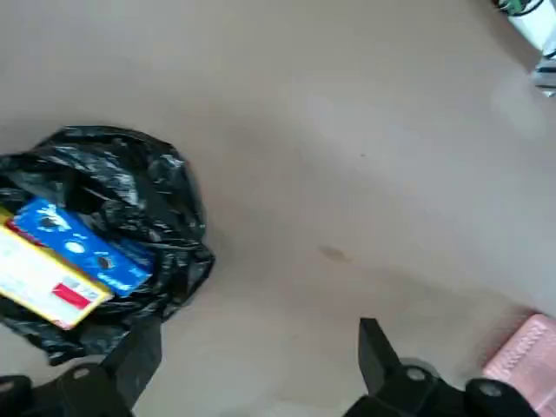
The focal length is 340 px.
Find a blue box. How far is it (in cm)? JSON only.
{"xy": [120, 264], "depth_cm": 47.9}
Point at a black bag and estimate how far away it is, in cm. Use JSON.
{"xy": [126, 182], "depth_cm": 39.7}
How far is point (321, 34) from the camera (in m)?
0.47
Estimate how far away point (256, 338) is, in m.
0.68
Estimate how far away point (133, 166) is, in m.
0.41
